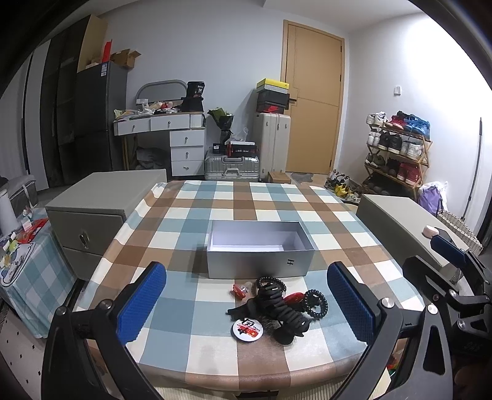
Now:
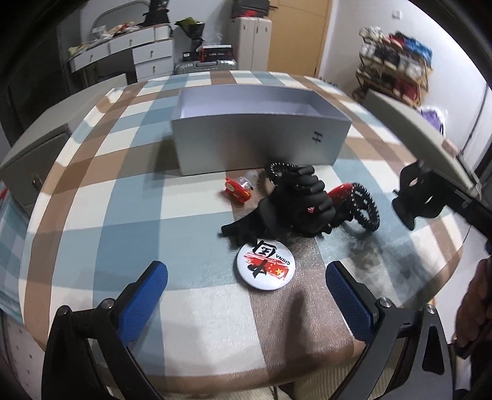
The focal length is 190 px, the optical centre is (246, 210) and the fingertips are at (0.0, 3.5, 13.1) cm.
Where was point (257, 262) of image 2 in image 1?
[243, 328]
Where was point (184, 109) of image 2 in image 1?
[213, 237]
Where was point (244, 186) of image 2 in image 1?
[242, 291]
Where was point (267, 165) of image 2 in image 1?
[259, 278]
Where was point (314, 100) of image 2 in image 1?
[299, 229]
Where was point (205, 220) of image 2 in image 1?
[219, 305]
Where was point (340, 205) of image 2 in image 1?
[298, 303]
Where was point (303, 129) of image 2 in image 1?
[282, 258]
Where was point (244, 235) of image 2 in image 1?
[238, 315]
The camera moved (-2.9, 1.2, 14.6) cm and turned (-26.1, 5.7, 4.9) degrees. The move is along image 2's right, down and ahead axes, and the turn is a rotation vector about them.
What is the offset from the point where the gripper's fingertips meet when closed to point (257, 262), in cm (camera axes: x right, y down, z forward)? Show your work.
Match in image 1: (243, 328)
Lens distortion: too large to triangulate
Estimated depth ≈ 12.8 cm
Right of the camera = (x − centre x) × depth ÷ focal length = (257 − 246) × 12.8 ÷ 190 = 0.7 cm
Down from the camera = (y − centre y) × depth ÷ focal length = (262 − 210) × 12.8 ÷ 190 = 3.5 cm
From the fingertips = (right, down, depth) − fingertips = (0.7, 3.5, 12.8) − (0.0, 3.5, 13.1) = (0.7, 0.0, -0.3) cm
Between the fingers? yes
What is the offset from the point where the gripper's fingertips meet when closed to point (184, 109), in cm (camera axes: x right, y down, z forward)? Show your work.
Match in image 1: (213, 237)
Lens distortion: too large to triangulate
Estimated depth ≈ 20.8 cm
Right of the camera ≈ -7.9 cm
Down from the camera ≈ -12.8 cm
From the fingertips = (right, down, depth) − fingertips = (-7.9, -12.8, 20.8) − (0.0, 3.5, 13.1) = (-7.9, -16.3, 7.7) cm
Between the fingers? no
